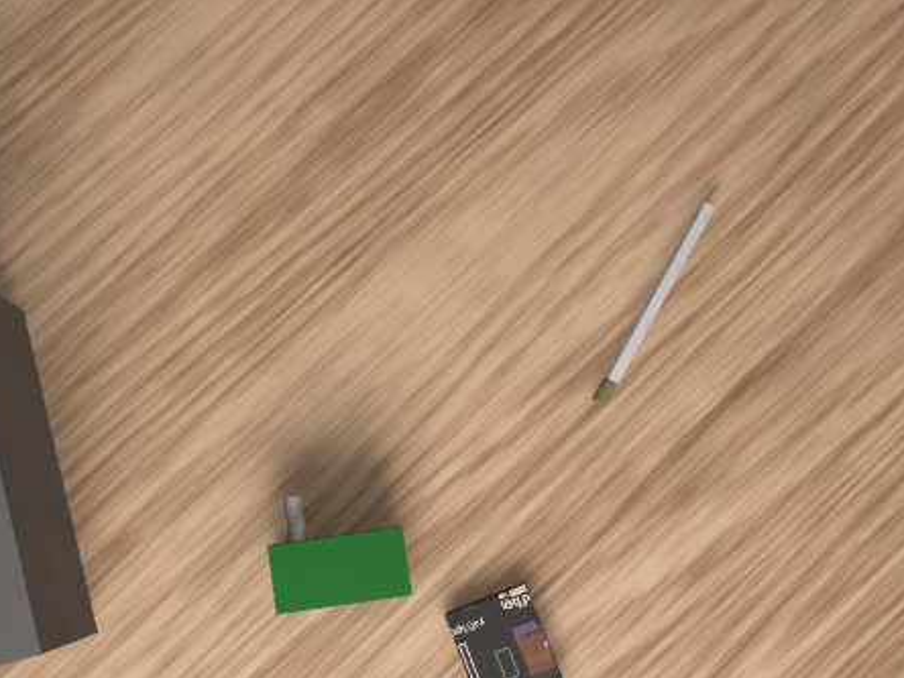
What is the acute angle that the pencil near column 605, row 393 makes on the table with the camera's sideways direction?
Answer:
61°
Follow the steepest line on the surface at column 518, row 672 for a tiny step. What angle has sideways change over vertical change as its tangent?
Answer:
90°
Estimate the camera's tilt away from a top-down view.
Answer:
8°
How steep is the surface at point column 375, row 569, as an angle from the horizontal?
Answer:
0°
